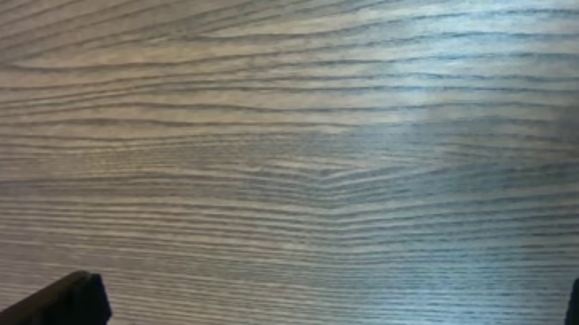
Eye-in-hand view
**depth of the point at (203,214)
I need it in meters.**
It's 0.294m away.

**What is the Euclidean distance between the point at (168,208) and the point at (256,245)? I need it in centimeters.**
The distance is about 5.7cm.

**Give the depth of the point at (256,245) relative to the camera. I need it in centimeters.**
28.3cm or so.

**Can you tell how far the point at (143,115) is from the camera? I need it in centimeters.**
29.5cm from the camera.

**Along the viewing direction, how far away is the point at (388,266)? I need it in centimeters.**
The camera is 25.4cm from the point at (388,266).

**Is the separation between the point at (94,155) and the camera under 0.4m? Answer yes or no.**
Yes.

